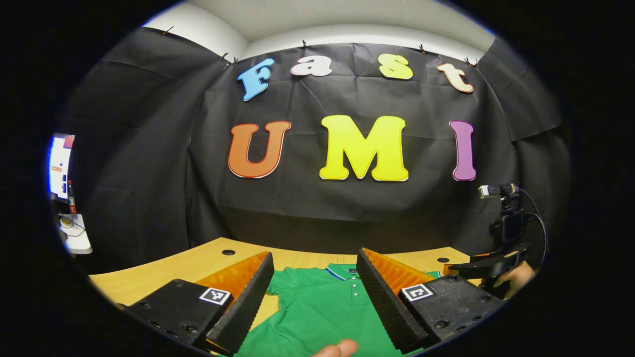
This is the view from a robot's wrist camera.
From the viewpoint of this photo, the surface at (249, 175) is 626 mm away.
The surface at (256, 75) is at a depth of 677 mm.
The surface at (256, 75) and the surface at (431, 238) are 1290 mm apart.
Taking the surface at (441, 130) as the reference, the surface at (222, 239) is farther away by 80 mm.
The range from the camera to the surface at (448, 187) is 469 mm.
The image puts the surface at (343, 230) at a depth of 553 mm.
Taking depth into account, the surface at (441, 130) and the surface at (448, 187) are 276 mm apart.
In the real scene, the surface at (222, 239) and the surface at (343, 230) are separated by 532 mm, point to point.
